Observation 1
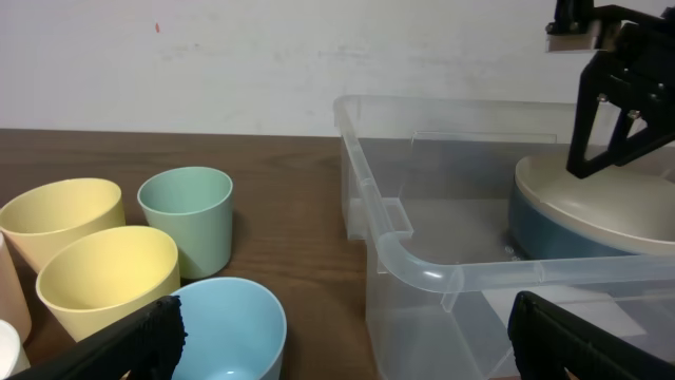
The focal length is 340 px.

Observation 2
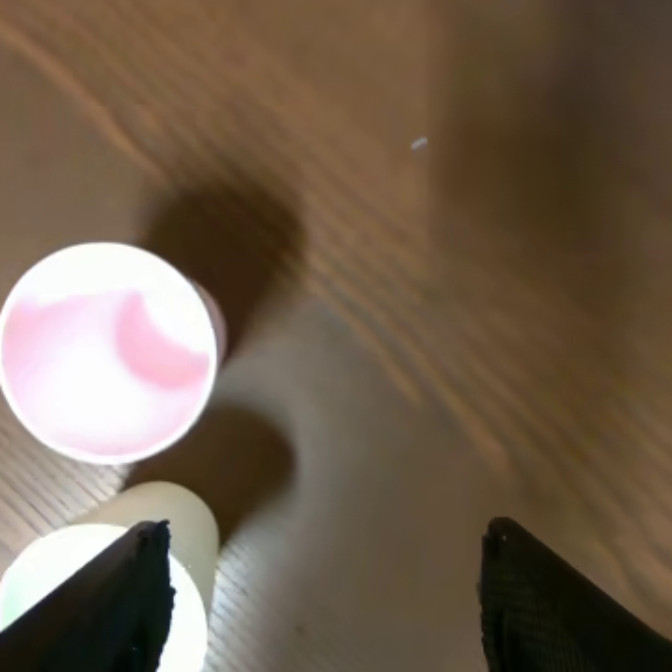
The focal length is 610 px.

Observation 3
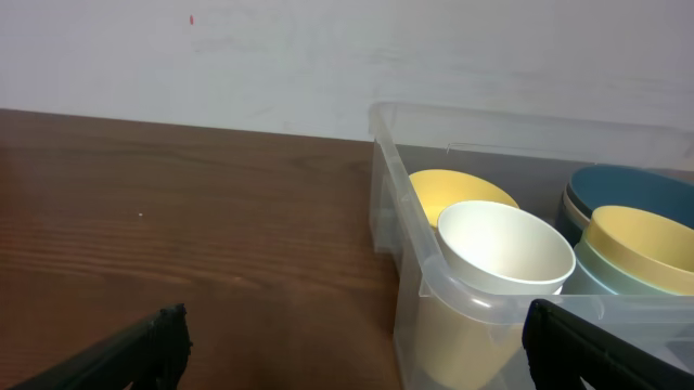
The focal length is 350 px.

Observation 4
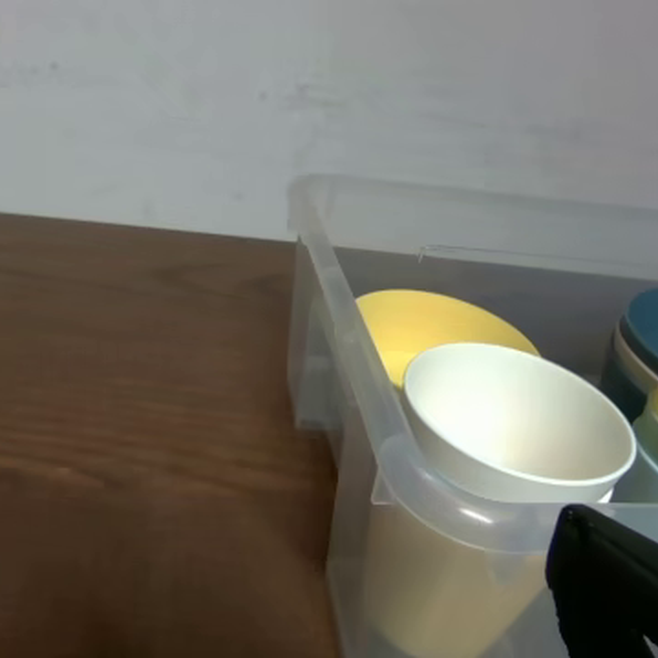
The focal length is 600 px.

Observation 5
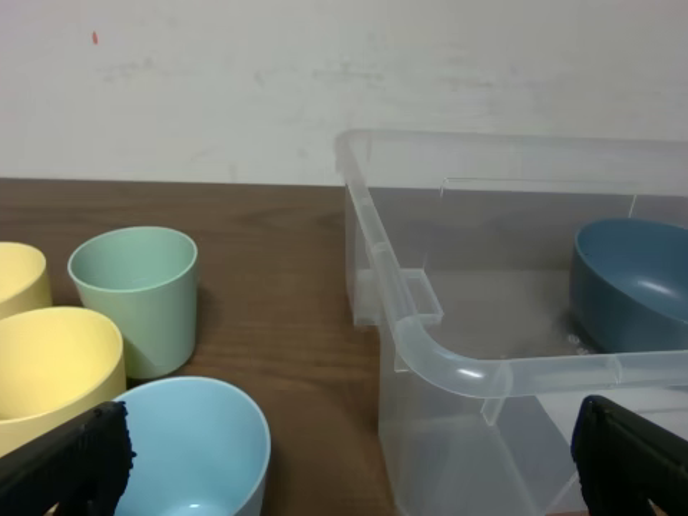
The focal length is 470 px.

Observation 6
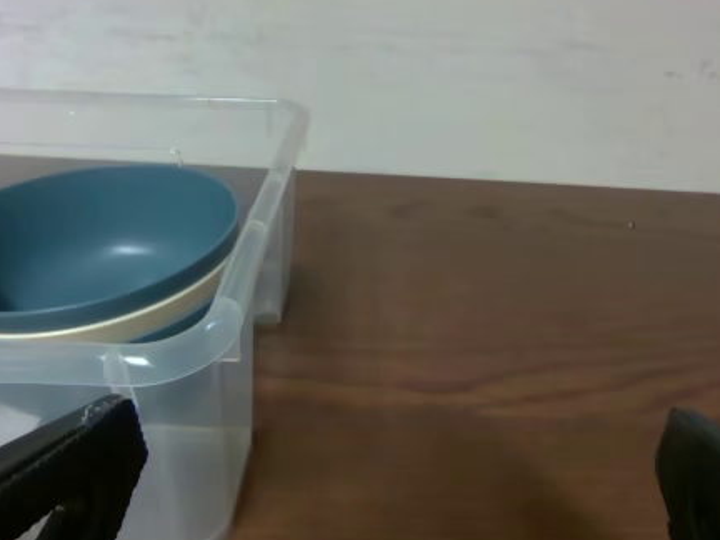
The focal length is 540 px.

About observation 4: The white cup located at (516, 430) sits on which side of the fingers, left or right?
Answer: right
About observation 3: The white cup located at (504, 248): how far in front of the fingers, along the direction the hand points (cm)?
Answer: roughly 12.3 centimetres
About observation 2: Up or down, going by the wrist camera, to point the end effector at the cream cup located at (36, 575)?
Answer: down
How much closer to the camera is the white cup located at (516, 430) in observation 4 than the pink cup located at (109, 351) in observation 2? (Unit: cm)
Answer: 6.0 centimetres
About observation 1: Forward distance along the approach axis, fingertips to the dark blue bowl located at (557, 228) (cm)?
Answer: roughly 19.4 centimetres
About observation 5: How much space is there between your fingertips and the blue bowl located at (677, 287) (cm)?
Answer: roughly 42.6 centimetres
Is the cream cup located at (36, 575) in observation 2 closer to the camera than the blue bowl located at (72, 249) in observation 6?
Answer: yes
